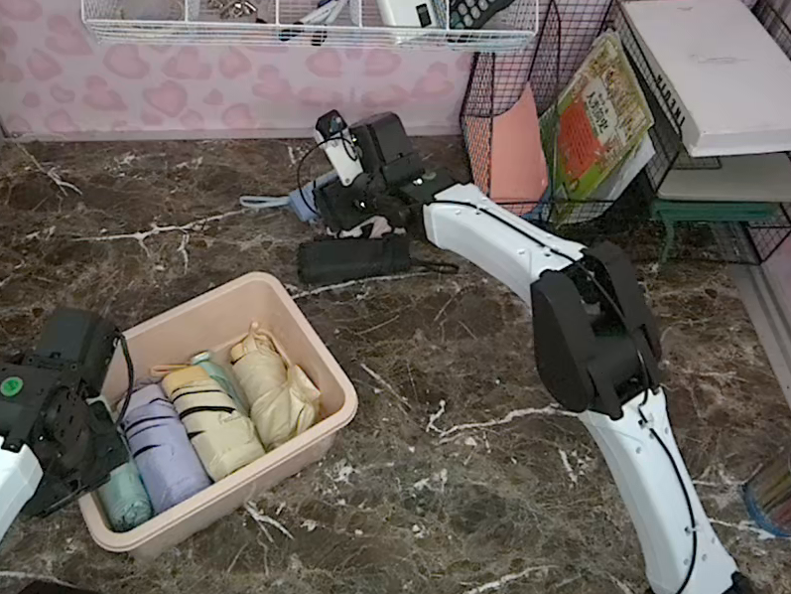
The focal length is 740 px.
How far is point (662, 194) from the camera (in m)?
0.942
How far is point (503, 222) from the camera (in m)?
0.721
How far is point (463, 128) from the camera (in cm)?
123.4
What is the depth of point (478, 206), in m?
0.754
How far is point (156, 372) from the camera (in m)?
0.876
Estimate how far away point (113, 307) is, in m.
1.028
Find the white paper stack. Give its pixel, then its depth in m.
(726, 76), 0.959 m
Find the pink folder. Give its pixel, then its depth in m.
(520, 154), 1.142 m
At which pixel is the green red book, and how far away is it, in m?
(598, 123), 1.041 m
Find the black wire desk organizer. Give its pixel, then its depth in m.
(738, 208), 0.992 m
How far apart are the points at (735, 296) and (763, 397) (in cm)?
15.3
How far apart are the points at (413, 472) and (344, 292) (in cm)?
26.2
